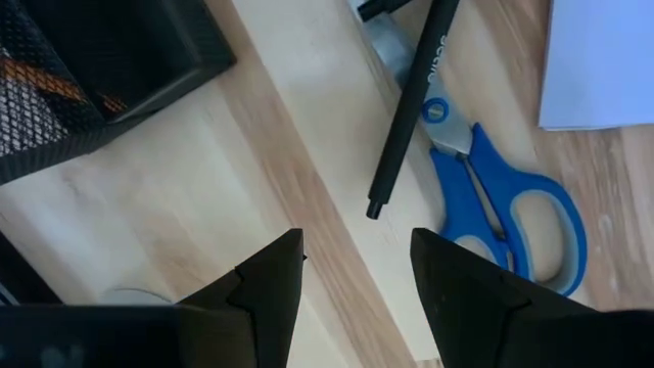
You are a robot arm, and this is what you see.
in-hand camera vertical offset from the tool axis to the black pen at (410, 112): Up by 0.04 m
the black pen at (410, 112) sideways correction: Right by 0.02 m
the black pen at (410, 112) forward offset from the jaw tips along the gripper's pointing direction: 0.04 m
